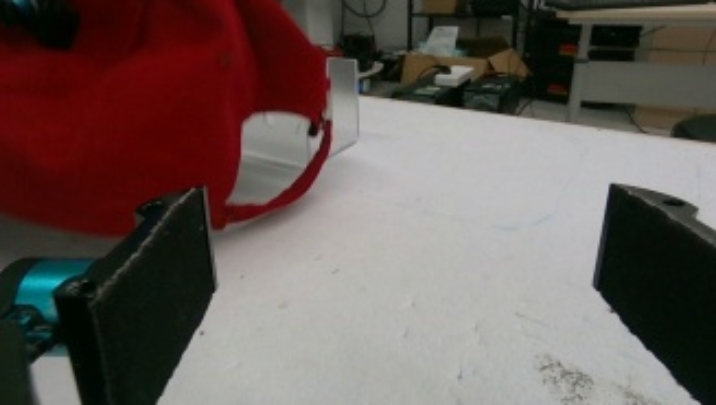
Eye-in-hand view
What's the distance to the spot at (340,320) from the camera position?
19.4 centimetres.
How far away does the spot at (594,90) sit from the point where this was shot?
171.6 centimetres.
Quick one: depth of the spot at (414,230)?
25.7 centimetres.
